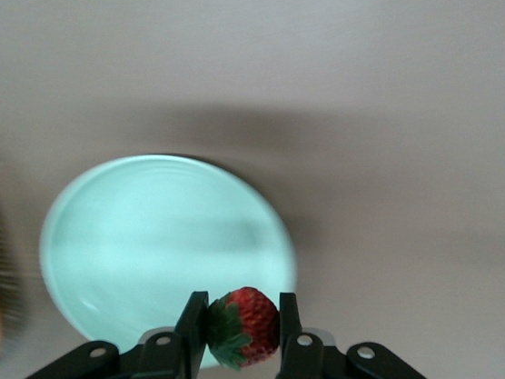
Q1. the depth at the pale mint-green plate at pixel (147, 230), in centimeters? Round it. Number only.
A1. 30

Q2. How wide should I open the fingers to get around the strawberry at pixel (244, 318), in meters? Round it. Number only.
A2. 0.03

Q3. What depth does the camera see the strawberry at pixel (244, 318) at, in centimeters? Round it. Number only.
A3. 14

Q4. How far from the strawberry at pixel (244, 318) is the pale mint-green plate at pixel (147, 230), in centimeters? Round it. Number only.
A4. 18

